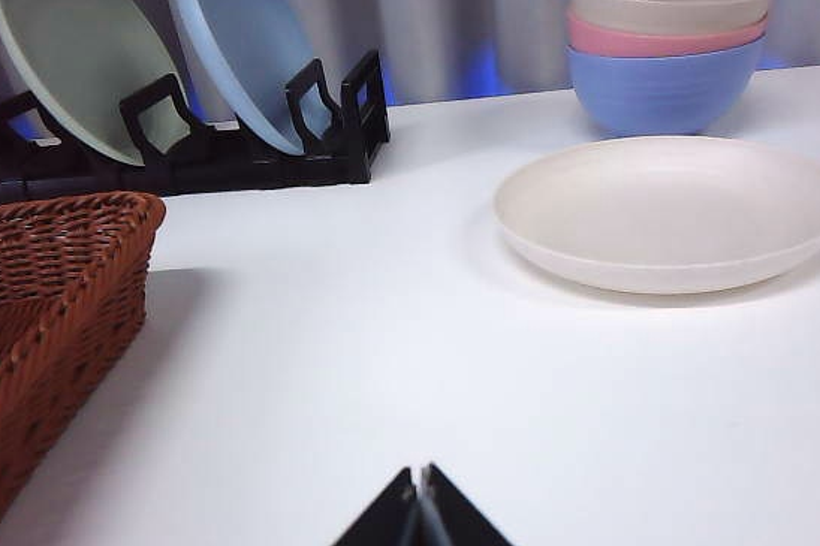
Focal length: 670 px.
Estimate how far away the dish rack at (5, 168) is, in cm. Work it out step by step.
Actual size ≈ 10.1 cm
Edges: (151, 84), (163, 194)
Apparent size = √((163 - 151)² + (194 - 84)²) = 111 px
Distance from the camera = focal length × actual size / apparent size = 670 × 10.1 / 111 = 61.0 cm
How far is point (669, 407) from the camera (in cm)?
29.0
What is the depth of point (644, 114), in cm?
51.7
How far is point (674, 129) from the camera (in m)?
0.524
